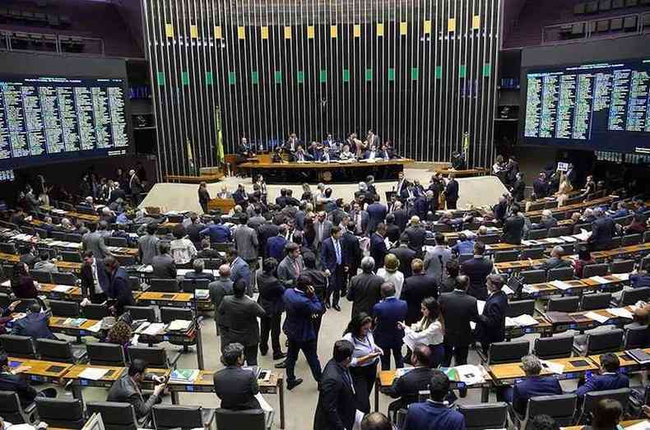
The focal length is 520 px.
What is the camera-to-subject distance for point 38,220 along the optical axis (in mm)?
12711

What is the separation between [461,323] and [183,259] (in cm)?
489

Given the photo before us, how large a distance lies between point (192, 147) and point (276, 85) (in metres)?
4.14

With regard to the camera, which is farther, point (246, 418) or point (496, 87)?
point (496, 87)

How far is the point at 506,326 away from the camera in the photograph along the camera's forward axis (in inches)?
235

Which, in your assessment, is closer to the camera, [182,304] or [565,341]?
[565,341]

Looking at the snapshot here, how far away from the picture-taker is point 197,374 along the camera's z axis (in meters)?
5.11

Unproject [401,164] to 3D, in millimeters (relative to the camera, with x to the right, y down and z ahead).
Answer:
(2501, -1649, 16938)

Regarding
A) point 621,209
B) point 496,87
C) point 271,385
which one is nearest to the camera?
point 271,385

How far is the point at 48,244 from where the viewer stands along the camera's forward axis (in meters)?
10.2

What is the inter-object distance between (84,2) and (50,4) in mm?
1204

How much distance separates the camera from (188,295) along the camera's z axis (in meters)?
7.20

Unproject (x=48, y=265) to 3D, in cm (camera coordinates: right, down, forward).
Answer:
(-447, 83, 834)

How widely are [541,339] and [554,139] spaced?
37.6 feet

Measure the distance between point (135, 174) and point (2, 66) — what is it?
4.85 meters

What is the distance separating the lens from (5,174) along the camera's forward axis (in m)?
13.5

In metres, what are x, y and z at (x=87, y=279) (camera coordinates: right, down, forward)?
(-3.34, 0.92, 7.26)

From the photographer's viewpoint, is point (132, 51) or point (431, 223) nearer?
point (431, 223)

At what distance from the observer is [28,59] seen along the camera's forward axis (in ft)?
44.8

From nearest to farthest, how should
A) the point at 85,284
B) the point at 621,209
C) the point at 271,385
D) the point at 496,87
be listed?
the point at 271,385
the point at 85,284
the point at 621,209
the point at 496,87

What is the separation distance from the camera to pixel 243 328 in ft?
18.1

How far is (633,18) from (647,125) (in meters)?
3.33

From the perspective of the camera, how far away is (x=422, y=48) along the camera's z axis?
64.3 ft
